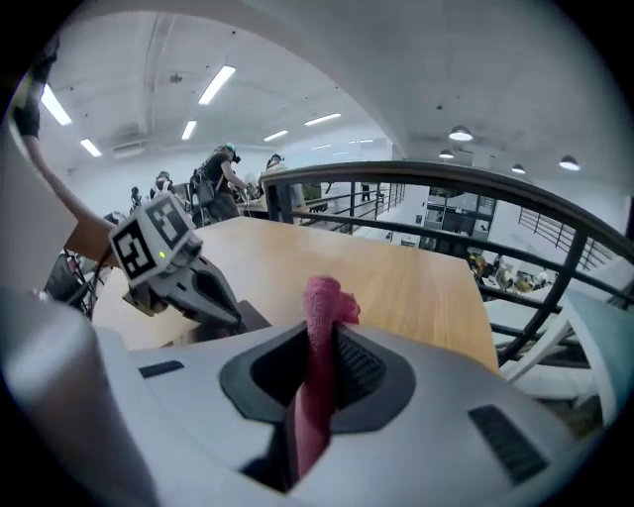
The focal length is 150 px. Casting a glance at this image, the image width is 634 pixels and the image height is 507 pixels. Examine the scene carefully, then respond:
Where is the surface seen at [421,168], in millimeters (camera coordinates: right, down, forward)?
(317, -252, 385)

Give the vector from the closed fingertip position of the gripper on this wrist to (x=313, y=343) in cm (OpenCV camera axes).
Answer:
(0.2, 0.8, -2.0)

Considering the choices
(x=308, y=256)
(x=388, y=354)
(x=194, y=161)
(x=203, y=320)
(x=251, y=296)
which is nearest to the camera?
(x=388, y=354)

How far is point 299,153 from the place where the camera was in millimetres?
5257

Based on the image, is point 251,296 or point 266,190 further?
point 266,190

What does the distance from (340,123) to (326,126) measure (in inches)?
19.70

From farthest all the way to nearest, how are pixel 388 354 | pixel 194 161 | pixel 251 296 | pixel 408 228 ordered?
pixel 194 161 > pixel 408 228 > pixel 251 296 > pixel 388 354

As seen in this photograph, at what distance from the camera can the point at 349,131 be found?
13.515 feet

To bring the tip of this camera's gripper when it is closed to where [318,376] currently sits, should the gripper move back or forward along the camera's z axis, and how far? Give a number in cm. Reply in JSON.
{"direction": "back", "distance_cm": 2.1}

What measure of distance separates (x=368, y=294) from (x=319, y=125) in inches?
234.67

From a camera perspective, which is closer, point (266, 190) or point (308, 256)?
point (308, 256)

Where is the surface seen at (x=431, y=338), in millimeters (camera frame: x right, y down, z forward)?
(153, 124, 160)

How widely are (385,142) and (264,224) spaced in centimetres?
495.1

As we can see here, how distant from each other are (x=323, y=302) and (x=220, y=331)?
7.54 inches

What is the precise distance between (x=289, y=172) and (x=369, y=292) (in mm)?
676

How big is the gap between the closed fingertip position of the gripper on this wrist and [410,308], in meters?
0.193

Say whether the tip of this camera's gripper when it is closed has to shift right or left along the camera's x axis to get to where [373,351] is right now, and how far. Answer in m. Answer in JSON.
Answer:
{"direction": "right", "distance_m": 0.033}

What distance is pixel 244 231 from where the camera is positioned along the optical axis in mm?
624

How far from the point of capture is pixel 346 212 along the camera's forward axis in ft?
6.188

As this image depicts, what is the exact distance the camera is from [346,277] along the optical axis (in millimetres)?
302

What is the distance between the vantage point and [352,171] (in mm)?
517

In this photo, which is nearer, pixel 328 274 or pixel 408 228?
pixel 328 274

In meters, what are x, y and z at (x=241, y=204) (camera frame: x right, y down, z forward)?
(-0.953, -0.532, 1.625)

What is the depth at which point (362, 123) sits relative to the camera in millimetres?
3783

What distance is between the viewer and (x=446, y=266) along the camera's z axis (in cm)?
31.2

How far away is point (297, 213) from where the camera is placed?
816 mm

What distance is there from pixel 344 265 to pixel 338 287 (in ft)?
0.777
